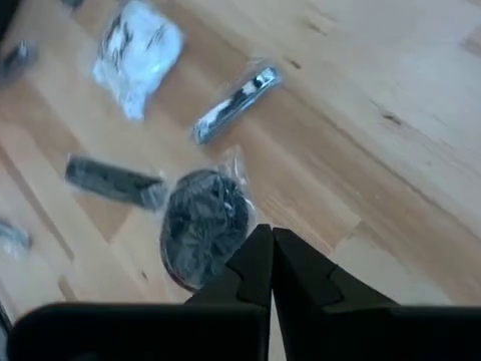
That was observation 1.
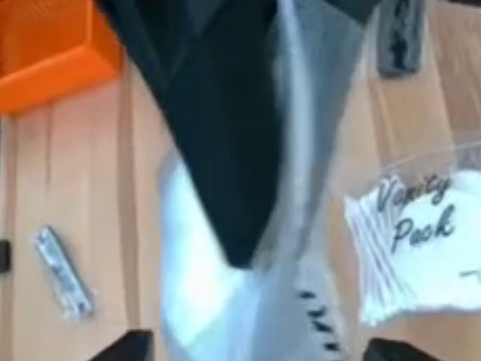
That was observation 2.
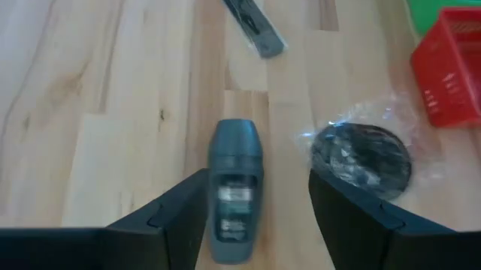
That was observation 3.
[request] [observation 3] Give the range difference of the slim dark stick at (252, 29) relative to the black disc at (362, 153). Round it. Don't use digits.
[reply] Four centimetres
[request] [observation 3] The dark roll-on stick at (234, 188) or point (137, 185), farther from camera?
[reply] Point (137, 185)
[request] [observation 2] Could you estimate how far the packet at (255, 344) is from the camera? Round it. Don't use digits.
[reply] Eleven centimetres
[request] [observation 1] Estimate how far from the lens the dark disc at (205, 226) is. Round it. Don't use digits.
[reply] Twenty-six centimetres
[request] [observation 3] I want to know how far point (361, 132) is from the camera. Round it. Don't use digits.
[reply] Twenty-four centimetres
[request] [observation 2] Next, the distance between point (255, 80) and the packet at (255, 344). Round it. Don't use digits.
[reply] Four centimetres
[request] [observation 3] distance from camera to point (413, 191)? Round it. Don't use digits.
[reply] Twenty-three centimetres
